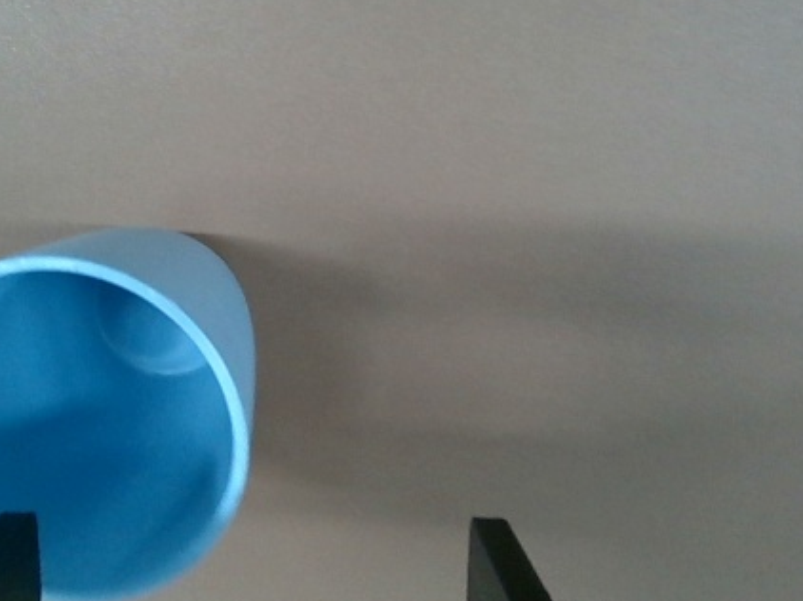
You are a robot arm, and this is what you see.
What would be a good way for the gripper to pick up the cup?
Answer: Move over to the cup, lower one finger inside and one outside, and gently pinch the wall at the rim.
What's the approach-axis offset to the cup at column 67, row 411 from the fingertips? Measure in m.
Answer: 0.060
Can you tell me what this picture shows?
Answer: A blue cup sits at the left edge of a plain greyish-beige surface, with soft shadows stretching to its right and two dark gripper tips at the bottom of the view.
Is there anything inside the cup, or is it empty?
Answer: The cup looks empty.
